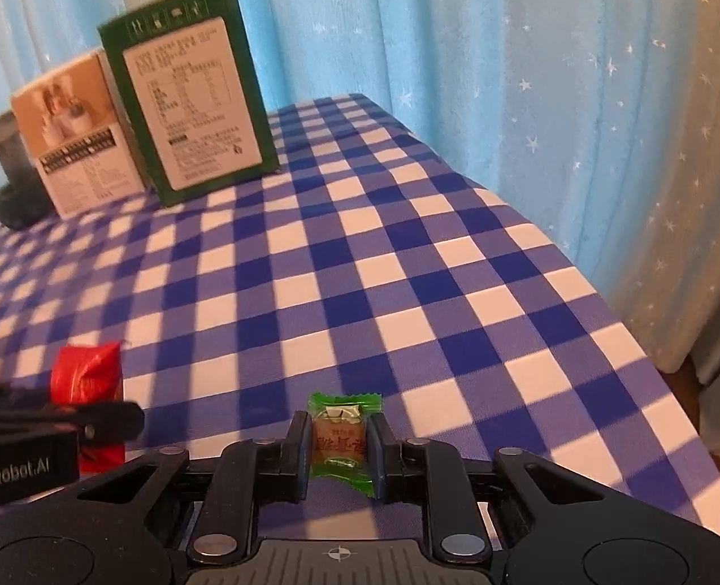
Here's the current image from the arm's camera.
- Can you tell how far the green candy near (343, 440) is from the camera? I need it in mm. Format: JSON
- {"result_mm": 122}
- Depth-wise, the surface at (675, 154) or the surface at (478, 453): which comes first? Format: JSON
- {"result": "surface at (478, 453)"}
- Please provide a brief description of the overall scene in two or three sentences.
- A black two-fingered gripper holds a small green-edged wrapped packet above a table covered with a blue and white checked cloth. A red wrapped item is visible at the left beside another black mechanical part, and two printed boxes stand farther back on the table. Light blue curtains decorated with stars hang behind the table.
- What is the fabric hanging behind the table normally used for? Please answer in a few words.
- Covering a window or screening off an area.
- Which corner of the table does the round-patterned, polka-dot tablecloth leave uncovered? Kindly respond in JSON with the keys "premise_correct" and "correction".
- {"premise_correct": false, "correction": "The tablecloth has a checked pattern, not polka dots."}
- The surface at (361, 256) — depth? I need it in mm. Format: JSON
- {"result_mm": 288}
